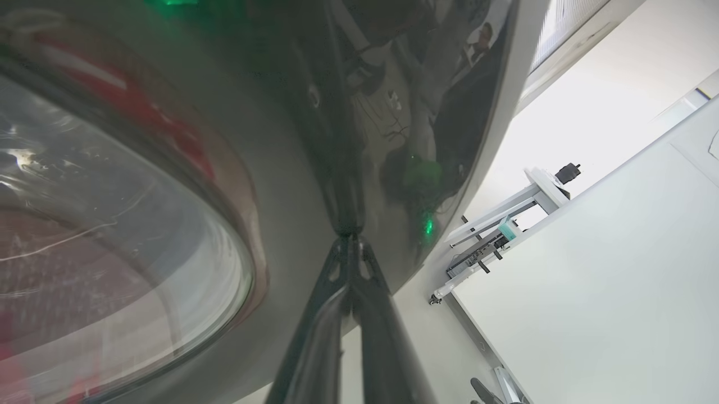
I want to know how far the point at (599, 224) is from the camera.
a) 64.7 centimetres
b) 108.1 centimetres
b) 108.1 centimetres
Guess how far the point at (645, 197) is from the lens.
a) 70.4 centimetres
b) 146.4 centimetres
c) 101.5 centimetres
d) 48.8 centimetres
c) 101.5 centimetres
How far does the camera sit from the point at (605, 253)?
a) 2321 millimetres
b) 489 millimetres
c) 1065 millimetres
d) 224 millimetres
c) 1065 millimetres
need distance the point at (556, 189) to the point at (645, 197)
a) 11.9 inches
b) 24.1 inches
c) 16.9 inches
a) 11.9 inches
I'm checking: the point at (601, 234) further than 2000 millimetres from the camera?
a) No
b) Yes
a) No
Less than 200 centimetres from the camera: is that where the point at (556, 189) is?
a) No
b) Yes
b) Yes
